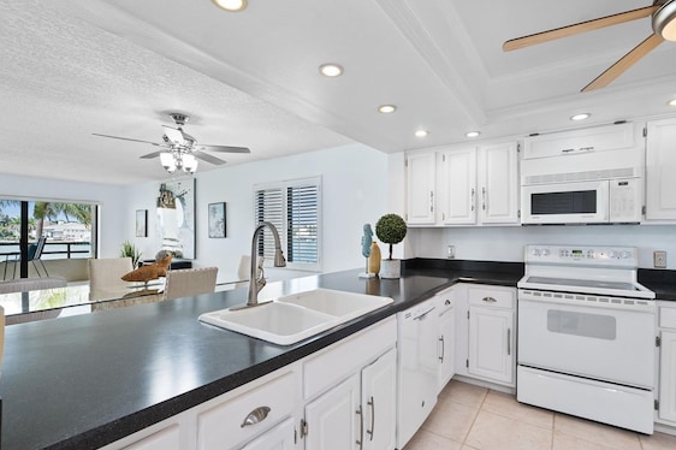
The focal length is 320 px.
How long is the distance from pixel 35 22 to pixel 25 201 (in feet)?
21.3

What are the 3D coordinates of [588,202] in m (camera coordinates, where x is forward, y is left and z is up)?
(2.40, -1.97, 0.17)

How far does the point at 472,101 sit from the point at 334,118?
969 mm

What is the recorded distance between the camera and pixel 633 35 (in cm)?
168

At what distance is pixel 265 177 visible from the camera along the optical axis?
4965mm

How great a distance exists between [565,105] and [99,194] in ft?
28.5

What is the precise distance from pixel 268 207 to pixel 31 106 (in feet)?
8.63

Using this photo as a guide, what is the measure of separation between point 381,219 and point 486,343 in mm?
1364

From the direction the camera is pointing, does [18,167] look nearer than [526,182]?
No

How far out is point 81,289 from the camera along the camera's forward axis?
338 cm

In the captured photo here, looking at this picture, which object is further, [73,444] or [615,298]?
[615,298]

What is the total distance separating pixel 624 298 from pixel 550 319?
0.47 meters

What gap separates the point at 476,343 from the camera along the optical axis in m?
2.62

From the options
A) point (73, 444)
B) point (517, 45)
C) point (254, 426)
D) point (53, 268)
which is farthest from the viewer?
point (53, 268)

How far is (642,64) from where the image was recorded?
1786 millimetres

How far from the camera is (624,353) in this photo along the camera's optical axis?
6.59 feet

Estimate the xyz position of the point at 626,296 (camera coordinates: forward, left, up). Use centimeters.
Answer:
(201, -193, -48)

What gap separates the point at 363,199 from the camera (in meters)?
3.90

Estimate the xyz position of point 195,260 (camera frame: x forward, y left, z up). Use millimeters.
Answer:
(5958, 2572, -659)

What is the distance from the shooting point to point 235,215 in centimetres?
538

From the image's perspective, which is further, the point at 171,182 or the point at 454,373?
the point at 171,182

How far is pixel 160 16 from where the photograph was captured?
1331mm

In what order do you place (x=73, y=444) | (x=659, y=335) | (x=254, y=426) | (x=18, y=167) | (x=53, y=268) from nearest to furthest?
(x=73, y=444) → (x=254, y=426) → (x=659, y=335) → (x=18, y=167) → (x=53, y=268)
